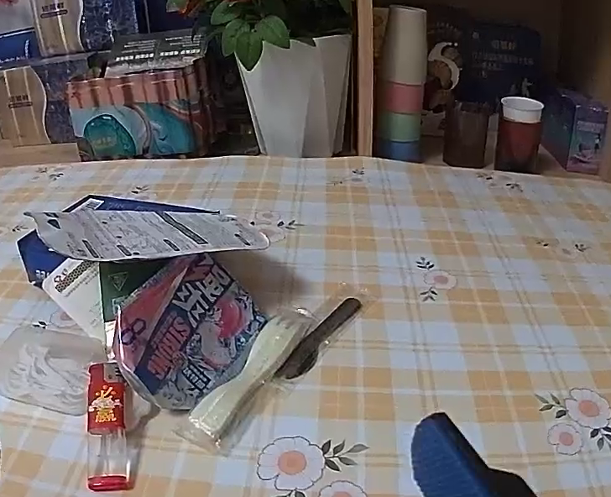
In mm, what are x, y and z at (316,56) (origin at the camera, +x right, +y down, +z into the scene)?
(22, -253, 654)

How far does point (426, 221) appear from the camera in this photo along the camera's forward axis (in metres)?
0.55

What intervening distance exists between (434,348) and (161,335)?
0.20 m

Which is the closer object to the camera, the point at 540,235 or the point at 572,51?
the point at 540,235

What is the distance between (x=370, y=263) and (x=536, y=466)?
24.4 cm

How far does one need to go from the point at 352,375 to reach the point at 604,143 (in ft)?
2.17

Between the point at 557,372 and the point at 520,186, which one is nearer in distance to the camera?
the point at 557,372

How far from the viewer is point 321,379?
0.34m

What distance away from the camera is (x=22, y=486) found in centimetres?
24.6

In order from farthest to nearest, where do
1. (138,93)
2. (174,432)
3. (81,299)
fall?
(138,93)
(81,299)
(174,432)

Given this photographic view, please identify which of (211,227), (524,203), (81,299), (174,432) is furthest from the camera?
(524,203)

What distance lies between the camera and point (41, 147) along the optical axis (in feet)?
2.91

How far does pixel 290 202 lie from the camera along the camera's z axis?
57.8 centimetres

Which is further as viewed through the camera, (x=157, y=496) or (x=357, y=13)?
(x=357, y=13)

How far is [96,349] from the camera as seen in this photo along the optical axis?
340mm

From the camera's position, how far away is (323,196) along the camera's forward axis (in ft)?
1.96

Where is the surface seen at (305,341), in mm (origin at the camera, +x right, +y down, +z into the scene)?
(1, 66, 369)

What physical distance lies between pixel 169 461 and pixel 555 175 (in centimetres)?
70.8

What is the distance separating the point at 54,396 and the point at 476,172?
22.92 inches

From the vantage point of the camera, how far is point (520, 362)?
1.170 feet

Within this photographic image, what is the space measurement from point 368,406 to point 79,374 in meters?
0.20

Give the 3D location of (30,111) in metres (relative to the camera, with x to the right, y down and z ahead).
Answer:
(-0.511, -0.272, 0.862)

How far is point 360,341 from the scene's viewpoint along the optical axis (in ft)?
1.24
